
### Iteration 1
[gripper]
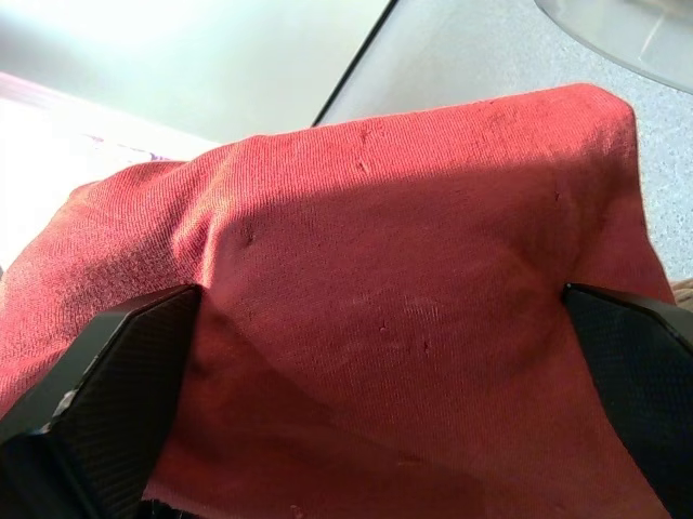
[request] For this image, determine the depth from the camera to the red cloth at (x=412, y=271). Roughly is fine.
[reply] Its depth is about 10 centimeters.

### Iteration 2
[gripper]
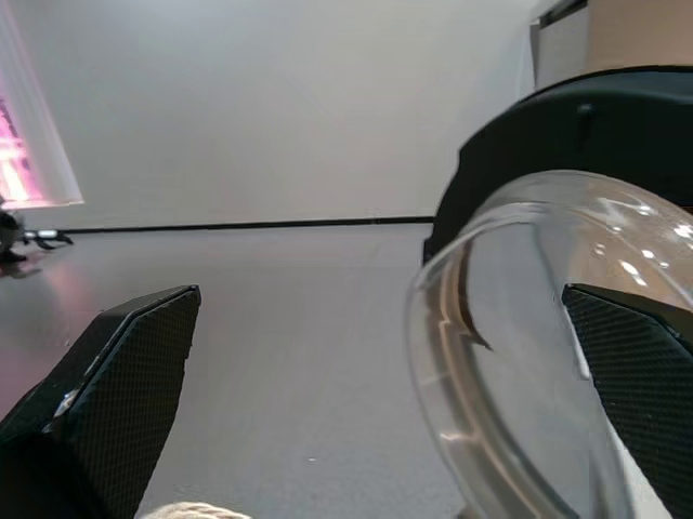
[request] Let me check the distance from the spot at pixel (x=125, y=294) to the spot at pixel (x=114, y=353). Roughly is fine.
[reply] It's about 157 centimeters.
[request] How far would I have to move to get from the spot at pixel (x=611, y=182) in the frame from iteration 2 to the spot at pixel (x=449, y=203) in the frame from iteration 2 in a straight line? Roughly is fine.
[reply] 14 centimeters or so.
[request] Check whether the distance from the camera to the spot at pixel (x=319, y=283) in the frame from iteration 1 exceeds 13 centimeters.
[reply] no

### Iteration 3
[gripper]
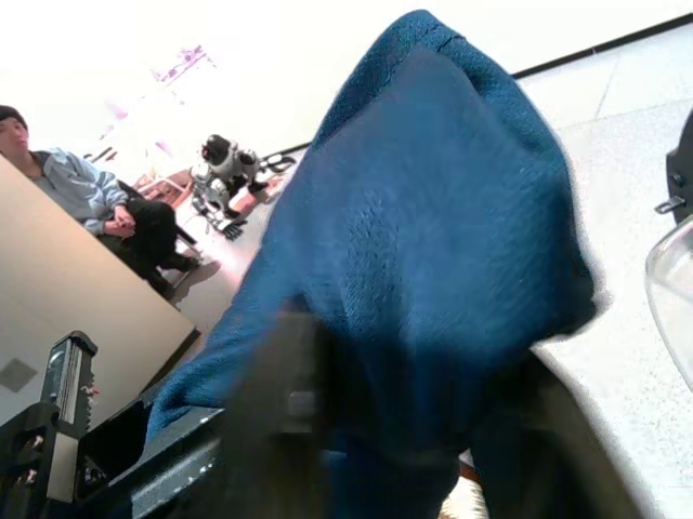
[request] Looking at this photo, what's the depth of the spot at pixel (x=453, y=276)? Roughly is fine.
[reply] It's about 8 centimeters away.
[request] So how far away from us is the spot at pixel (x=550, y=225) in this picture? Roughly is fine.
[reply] Roughly 7 centimeters.
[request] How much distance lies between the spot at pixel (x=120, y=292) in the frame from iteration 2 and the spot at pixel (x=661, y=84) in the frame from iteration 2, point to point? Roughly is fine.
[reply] Somewhere around 160 centimeters.
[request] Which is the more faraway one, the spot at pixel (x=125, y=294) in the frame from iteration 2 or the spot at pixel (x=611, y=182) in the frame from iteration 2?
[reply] The spot at pixel (x=125, y=294) in the frame from iteration 2 is the farther one.
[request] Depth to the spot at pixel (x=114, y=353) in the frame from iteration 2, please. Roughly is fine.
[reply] Its depth is about 7 centimeters.
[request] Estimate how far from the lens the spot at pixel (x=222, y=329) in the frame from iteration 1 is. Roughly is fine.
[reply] Somewhere near 10 centimeters.
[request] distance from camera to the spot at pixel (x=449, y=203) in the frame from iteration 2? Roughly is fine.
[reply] Its depth is about 36 centimeters.
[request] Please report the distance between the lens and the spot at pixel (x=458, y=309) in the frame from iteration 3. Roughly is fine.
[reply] The spot at pixel (x=458, y=309) in the frame from iteration 3 sits about 8 centimeters away.
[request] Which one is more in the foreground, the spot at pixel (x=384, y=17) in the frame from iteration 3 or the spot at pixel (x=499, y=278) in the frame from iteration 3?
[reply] The spot at pixel (x=499, y=278) in the frame from iteration 3 is closer to the camera.
